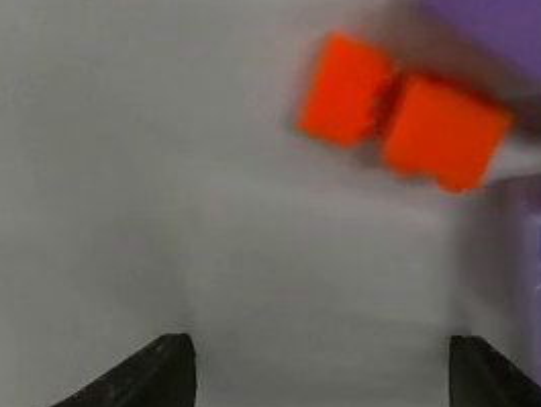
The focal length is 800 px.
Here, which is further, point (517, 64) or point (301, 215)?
point (301, 215)

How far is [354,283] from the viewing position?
0.473 feet

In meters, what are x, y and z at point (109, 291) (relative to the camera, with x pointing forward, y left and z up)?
(0.150, 0.029, -0.016)

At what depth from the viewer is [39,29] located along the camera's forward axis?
0.136 m

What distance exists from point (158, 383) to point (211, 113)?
0.149 feet

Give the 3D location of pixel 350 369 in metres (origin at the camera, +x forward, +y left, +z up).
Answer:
(0.150, -0.015, -0.031)

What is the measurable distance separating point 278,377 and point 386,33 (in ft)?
0.218

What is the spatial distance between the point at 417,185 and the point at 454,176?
1.5cm

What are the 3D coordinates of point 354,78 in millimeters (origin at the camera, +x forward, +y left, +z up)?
(126, -13, 19)

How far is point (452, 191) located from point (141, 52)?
5.5 cm

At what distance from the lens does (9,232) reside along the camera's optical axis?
5.82 inches

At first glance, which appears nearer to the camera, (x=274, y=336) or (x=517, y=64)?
(x=517, y=64)

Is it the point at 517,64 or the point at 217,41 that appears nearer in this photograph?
the point at 517,64

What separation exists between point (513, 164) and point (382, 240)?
2.6cm

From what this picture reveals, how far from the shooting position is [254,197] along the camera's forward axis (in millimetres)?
141

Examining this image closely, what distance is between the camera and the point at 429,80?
0.122m

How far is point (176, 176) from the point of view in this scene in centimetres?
14.2

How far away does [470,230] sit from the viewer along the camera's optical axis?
5.47 inches

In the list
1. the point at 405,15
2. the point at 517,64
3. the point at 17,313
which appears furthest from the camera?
the point at 17,313

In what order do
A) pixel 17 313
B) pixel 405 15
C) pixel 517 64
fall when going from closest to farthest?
pixel 517 64, pixel 405 15, pixel 17 313

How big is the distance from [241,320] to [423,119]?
0.173 ft

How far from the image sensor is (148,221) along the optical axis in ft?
0.474

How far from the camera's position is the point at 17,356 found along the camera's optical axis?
6.13 inches
